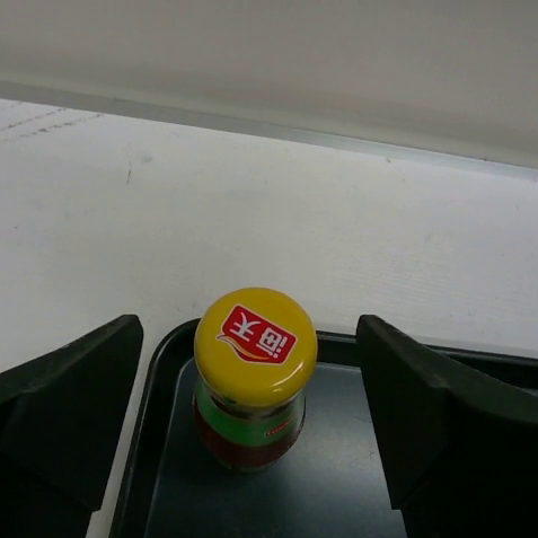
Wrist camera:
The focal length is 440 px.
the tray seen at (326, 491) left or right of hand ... Right
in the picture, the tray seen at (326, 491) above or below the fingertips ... Below
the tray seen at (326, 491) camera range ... 10.8 in
